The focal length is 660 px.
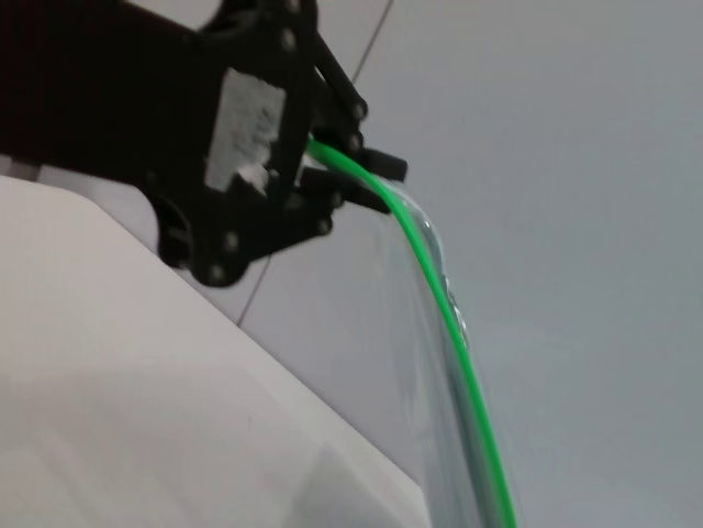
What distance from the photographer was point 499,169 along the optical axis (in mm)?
480

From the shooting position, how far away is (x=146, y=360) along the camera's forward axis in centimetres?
48.8

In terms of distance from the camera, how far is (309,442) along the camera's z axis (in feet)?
1.616

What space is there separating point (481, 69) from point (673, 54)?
0.131m

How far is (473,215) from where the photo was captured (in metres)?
0.489

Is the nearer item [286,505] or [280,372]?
[286,505]

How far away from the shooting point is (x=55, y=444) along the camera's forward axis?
35.9cm

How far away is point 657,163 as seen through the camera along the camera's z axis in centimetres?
41.6

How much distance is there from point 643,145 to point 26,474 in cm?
39.7

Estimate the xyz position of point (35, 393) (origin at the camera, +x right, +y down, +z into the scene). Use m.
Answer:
(-0.188, 0.074, 0.391)

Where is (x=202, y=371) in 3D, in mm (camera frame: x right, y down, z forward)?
(-121, 82, 515)

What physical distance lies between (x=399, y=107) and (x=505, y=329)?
19.7 cm

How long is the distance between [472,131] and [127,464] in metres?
0.323

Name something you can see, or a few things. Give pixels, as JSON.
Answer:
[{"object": "zipper", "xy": [449, 320]}]

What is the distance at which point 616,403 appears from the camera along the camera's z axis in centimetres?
42.0

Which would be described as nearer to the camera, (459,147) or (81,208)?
(459,147)

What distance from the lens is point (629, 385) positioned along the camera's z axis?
0.416 m
